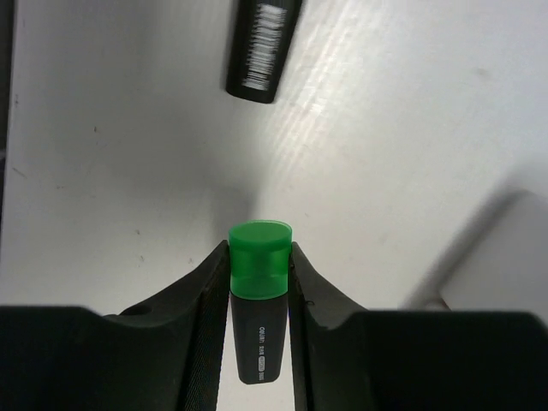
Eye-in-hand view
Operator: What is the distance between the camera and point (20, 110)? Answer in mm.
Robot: 151 mm
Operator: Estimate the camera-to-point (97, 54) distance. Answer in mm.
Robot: 143 mm
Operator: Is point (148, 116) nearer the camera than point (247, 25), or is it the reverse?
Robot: point (247, 25)
